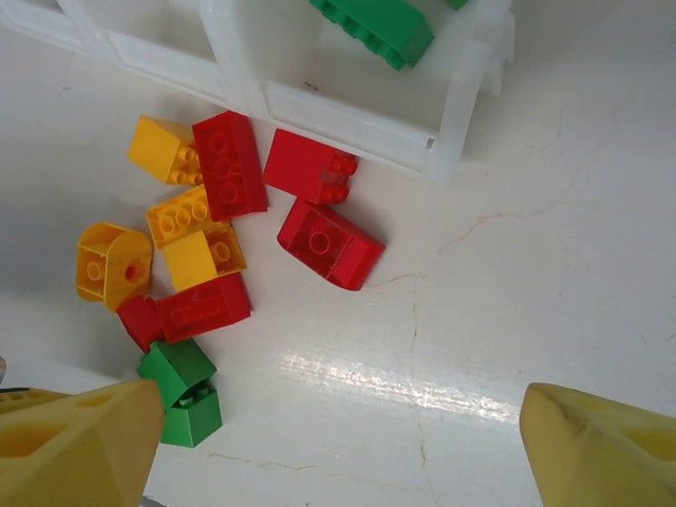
Prompt: quick check: point [90, 330] or point [500, 217] closer to cam?
Response: point [500, 217]

Prompt: If I'm looking through this camera, how far away is point [60, 365]? (in mm) Just the number.
Response: 387

Prompt: Not the pixel distance, the real one: how far is point [500, 217] from point [219, 443]? (in mm) Just the number.
Response: 262

